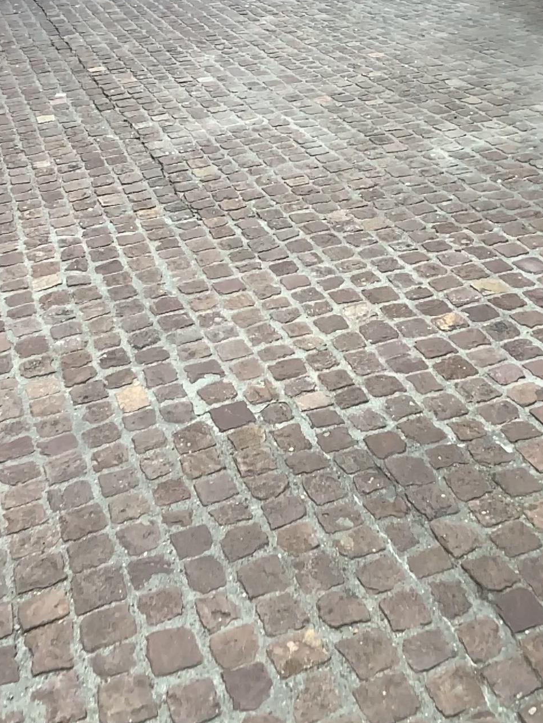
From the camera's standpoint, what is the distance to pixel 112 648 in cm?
176

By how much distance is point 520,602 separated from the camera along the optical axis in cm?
179

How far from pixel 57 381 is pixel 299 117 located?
2.22m

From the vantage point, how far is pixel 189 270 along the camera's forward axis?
3022 millimetres

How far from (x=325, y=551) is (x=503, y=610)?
1.24 ft

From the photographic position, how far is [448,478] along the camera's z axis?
82.5 inches

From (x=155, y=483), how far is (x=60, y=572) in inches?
12.6

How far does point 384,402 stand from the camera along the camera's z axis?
2.35m

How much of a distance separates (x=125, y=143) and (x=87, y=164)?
0.27 meters

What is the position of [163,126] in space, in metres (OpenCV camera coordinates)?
(-0.52, -1.13, 4.29)

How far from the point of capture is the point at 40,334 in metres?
2.77

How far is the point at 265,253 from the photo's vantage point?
10.1 ft

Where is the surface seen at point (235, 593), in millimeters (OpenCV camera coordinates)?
(-72, 465, 1854)

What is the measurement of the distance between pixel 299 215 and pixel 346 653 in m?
1.94

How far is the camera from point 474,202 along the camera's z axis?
3350 mm

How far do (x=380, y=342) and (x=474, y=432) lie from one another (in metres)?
0.46

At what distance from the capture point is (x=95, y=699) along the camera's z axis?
167 cm

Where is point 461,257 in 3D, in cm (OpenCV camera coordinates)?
(63, -34, 298)
